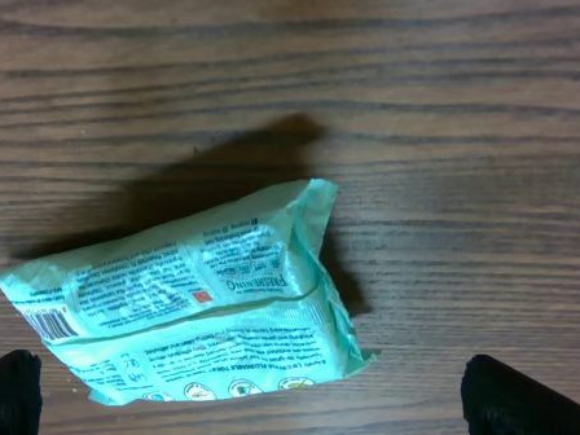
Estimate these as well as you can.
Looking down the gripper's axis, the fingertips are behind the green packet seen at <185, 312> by 4 cm.
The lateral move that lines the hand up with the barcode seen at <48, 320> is 7 cm to the left.
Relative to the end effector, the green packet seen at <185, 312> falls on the left.
